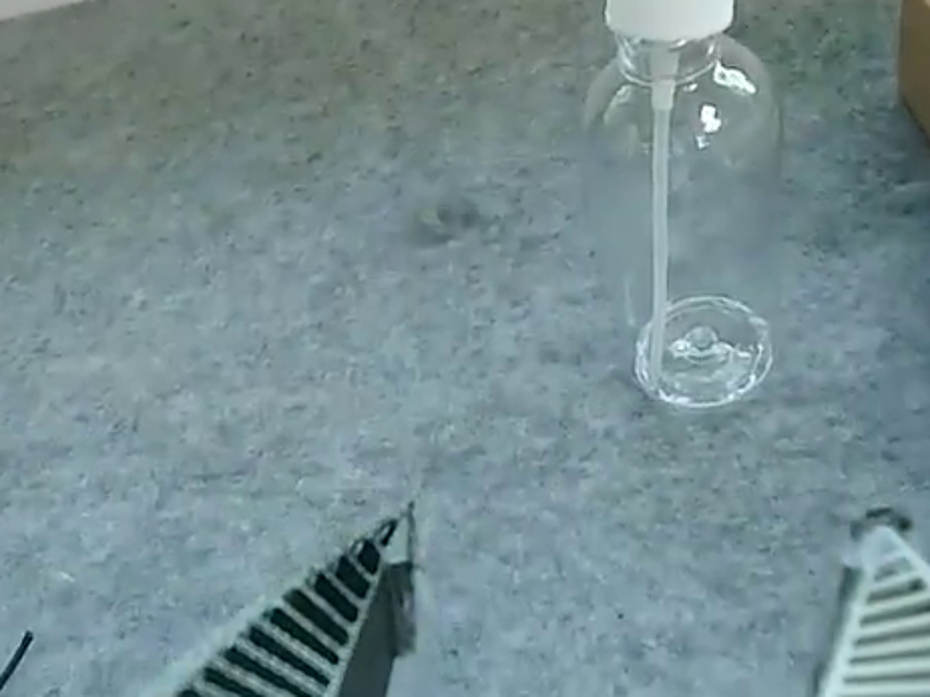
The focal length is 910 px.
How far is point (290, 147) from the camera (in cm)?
35.5
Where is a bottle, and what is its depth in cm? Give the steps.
Position in the image: (683, 123)
Opposite edges: (585, 162), (778, 162)
Size in pixels = 778 − 585 = 193 px
Real size ≈ 3.9 cm
Depth = focal length × real size ÷ size in pixels = 910 × 3.9 ÷ 193 = 18.4 cm
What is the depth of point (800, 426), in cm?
23.0
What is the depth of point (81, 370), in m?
0.32
